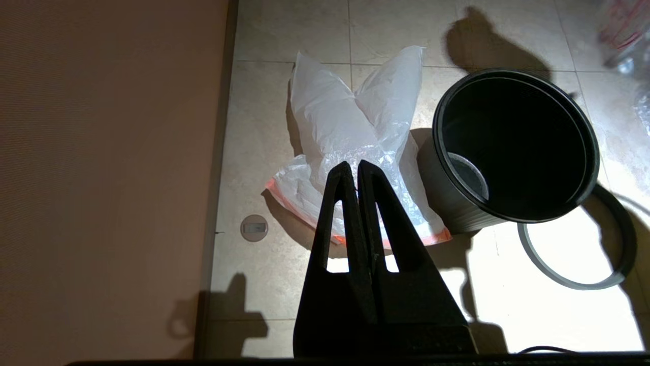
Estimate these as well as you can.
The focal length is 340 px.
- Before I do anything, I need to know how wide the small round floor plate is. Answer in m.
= 0.063
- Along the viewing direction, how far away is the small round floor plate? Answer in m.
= 0.766
